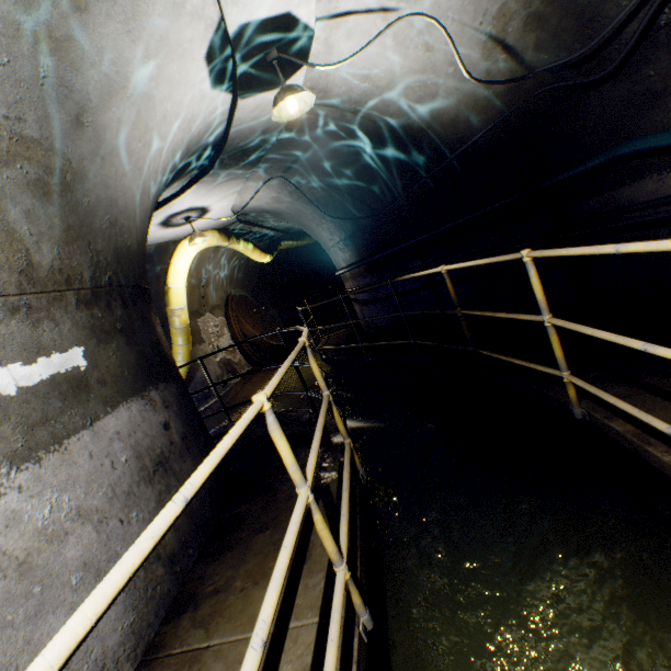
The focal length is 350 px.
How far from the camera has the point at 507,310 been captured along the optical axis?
524 cm

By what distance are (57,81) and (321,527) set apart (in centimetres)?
297

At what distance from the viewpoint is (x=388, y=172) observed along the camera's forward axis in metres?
5.60

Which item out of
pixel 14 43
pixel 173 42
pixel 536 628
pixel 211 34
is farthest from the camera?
pixel 211 34

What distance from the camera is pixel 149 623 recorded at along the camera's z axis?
2230 millimetres

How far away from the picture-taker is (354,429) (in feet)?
20.3

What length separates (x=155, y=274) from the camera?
28.0ft

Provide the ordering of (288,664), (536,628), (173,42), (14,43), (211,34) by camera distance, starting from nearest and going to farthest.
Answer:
(288,664)
(14,43)
(536,628)
(173,42)
(211,34)

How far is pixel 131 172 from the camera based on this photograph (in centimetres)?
302

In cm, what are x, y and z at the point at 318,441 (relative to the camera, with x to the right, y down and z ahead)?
(-11, 65, 217)

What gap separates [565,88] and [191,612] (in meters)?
4.94

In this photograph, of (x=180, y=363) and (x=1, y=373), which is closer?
(x=1, y=373)

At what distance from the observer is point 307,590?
2.07m

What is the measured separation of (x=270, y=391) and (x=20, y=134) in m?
2.10

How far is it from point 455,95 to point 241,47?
232 cm

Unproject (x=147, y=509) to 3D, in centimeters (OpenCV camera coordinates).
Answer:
(-135, 125, 253)

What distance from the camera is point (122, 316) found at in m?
2.93

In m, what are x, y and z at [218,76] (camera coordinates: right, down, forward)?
(-1.13, -2.51, 3.38)

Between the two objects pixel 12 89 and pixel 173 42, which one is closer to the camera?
pixel 12 89

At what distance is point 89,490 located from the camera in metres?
2.17

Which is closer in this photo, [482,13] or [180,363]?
[482,13]

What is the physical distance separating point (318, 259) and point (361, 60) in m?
15.3

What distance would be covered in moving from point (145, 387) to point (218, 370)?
7.87m
